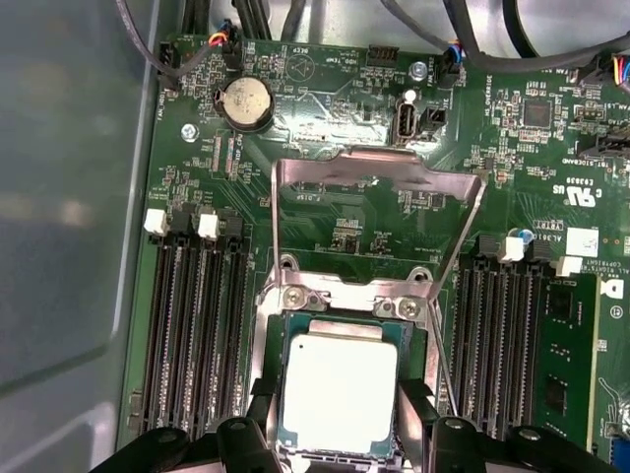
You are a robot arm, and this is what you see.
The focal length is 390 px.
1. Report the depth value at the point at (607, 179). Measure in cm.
16.2 centimeters
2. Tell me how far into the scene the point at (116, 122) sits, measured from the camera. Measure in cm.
14.4 centimeters
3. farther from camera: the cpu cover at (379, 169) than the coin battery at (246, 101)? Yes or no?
No
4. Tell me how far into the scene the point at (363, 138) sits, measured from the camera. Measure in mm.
165 millimeters
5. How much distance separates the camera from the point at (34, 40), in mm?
102 millimeters
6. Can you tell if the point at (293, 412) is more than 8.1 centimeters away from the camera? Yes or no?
Yes
